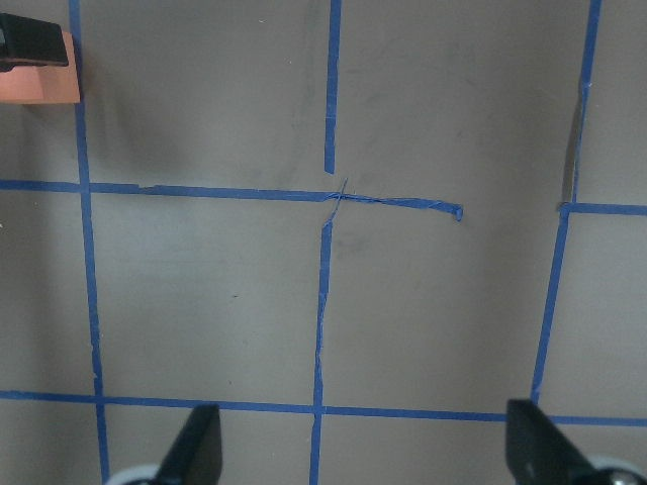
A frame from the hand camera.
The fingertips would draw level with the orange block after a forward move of 24.7 cm.
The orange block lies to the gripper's left.
